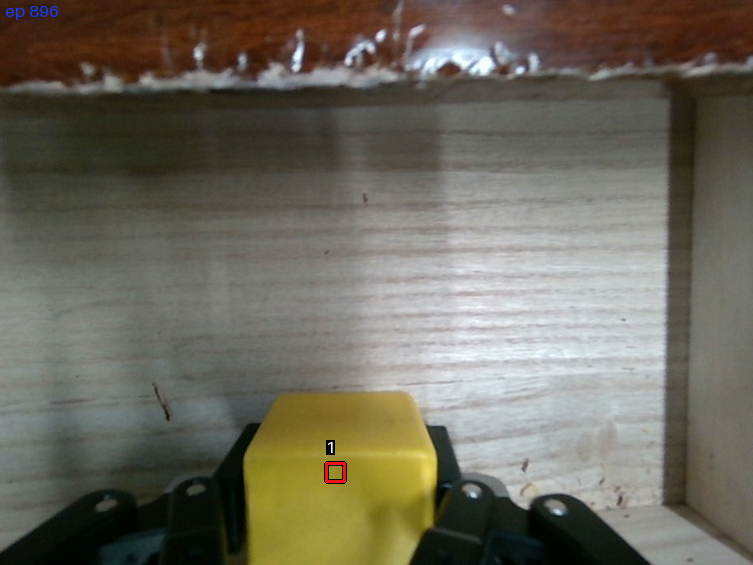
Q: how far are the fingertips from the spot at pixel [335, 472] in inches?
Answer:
2.0
